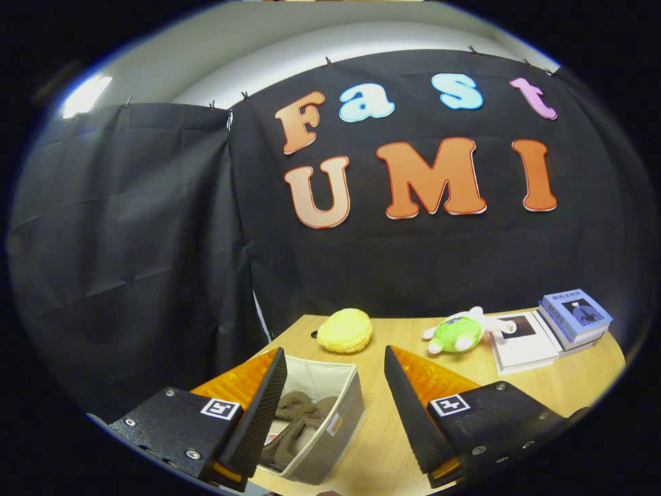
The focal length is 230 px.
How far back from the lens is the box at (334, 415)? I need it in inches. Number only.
8.2
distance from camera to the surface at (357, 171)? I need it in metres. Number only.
0.846
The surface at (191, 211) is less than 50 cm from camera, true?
no
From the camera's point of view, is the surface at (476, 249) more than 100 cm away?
no
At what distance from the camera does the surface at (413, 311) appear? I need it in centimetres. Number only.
81.6
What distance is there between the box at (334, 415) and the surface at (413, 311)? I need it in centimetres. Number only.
68.9
